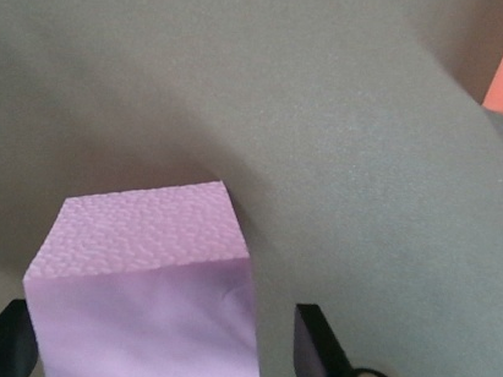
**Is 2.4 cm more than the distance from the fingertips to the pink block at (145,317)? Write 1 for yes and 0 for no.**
0

